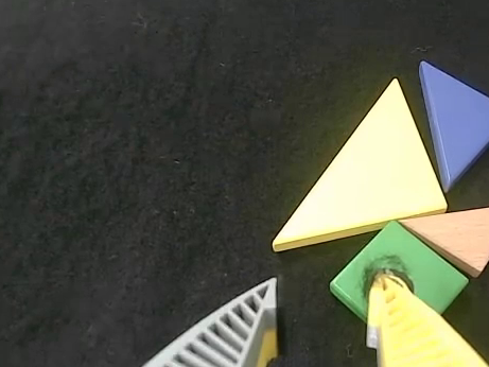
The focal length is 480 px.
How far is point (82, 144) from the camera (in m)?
0.213
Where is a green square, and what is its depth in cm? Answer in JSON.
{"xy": [418, 262], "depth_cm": 17.0}
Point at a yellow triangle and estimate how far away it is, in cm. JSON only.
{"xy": [369, 177], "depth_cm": 18.9}
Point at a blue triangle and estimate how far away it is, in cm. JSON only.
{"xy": [460, 119], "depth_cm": 20.0}
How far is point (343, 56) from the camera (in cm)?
23.0
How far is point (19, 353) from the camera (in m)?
0.174
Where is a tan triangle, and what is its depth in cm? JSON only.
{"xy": [468, 236], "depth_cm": 17.7}
